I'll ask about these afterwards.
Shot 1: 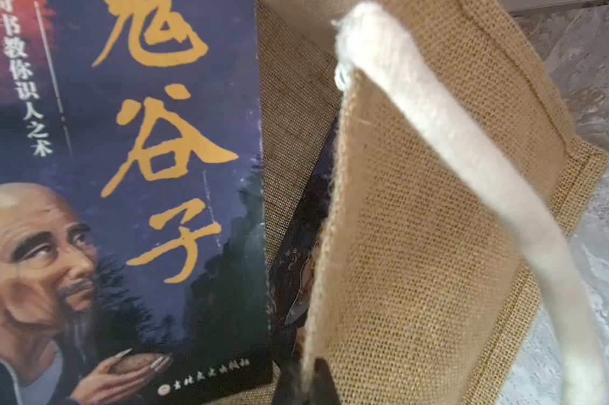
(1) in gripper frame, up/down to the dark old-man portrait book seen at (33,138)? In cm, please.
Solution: Up 5.3 cm
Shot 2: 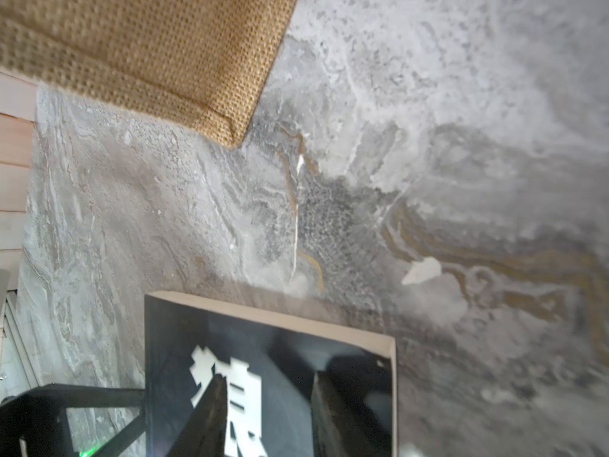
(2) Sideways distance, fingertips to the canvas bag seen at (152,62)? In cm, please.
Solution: Left 4.7 cm
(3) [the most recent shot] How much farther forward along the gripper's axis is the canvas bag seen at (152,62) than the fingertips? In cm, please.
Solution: About 5.6 cm
